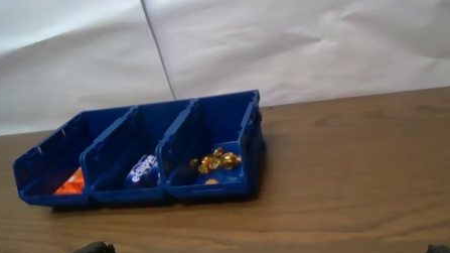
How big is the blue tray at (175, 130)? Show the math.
True size ~ 31.7 cm
Opposite edges: (14, 173), (263, 143)
Size in pixels = sqrt((263 - 14)**2 + (173 - 143)**2) = 251 px
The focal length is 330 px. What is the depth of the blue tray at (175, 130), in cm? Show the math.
Depth = focal length * true size / size in pixels = 330 * 31.7 / 251 = 41.7 cm
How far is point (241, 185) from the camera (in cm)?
36.8
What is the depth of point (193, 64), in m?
0.59
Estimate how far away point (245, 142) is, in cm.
38.5
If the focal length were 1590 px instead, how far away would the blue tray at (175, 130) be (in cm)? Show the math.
Depth = focal length * true size / size in pixels = 1590 * 31.7 / 251 = 200.8 cm
